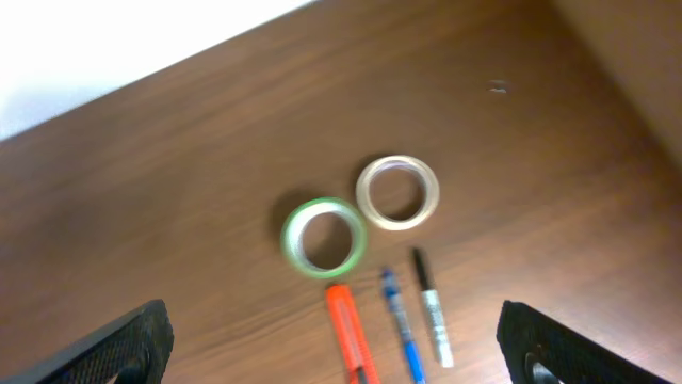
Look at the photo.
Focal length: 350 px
how much left or right till im lined up with the blue plastic pen seen at x=391, y=291
A) left 6.3 cm
B) right 6.3 cm
B) right 6.3 cm

how much further forward from the fingertips to the blue plastic pen seen at x=391, y=291
A) 41.7 cm
B) 25.9 cm
C) 67.2 cm
B) 25.9 cm

